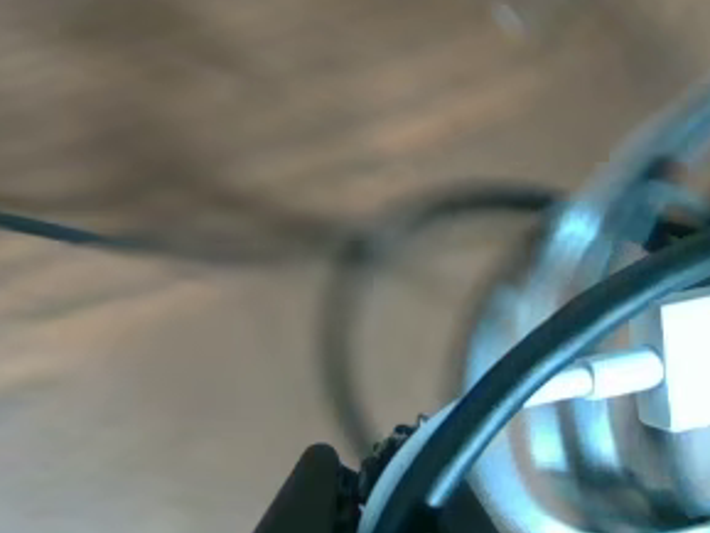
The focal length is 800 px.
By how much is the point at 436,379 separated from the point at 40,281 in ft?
0.511

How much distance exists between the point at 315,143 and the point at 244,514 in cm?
13.7

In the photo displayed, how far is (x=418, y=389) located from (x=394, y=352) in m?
0.018

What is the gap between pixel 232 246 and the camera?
0.279m

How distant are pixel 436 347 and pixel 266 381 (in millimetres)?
80

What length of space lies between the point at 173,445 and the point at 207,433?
1.2cm

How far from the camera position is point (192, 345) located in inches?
10.37

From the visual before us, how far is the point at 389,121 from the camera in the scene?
0.336 metres

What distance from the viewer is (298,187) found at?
0.301 m

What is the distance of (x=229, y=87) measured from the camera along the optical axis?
0.955 feet

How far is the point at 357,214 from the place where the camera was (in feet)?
1.035

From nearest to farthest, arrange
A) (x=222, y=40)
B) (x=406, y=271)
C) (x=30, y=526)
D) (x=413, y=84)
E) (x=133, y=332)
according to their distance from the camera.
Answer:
1. (x=30, y=526)
2. (x=133, y=332)
3. (x=222, y=40)
4. (x=406, y=271)
5. (x=413, y=84)

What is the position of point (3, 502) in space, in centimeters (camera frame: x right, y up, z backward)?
(-9.5, -6.3, -22.2)

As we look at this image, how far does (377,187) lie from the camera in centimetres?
32.3

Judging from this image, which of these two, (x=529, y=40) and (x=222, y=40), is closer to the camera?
(x=222, y=40)

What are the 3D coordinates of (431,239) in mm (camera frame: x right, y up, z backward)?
(32, 12, -336)

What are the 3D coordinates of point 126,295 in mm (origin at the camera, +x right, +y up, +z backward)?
(-71, -9, -253)

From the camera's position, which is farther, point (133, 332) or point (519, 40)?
point (519, 40)

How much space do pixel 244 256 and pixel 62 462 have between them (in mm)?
88

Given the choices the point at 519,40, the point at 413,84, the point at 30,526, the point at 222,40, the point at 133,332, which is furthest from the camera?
the point at 519,40

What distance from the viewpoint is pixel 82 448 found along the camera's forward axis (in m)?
0.237

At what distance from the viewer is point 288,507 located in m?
0.078

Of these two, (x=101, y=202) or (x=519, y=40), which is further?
(x=519, y=40)
